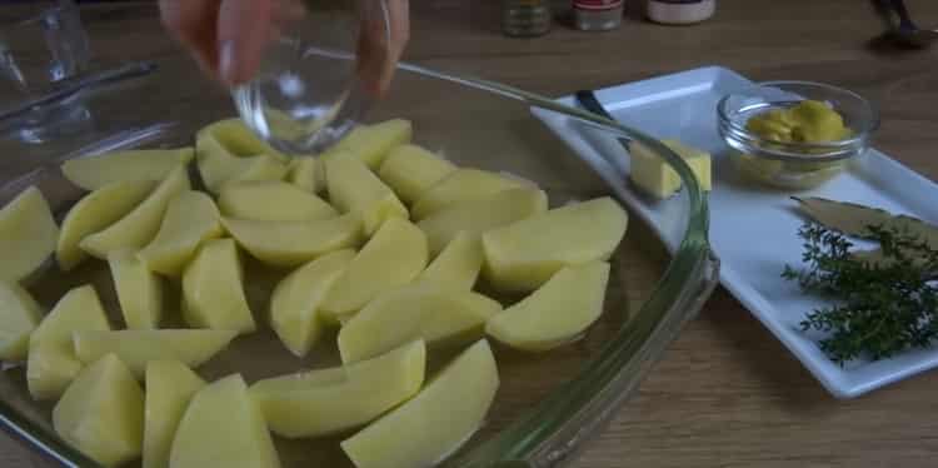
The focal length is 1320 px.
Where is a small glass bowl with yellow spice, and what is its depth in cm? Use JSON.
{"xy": [796, 132], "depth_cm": 73.0}
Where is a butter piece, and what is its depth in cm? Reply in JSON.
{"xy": [663, 173], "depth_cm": 66.4}
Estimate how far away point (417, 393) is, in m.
0.573
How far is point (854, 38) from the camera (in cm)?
95.5
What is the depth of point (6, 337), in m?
0.630
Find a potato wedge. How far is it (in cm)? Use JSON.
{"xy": [552, 243], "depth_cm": 63.7}
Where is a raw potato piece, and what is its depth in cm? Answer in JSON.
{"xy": [340, 393], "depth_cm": 56.7}
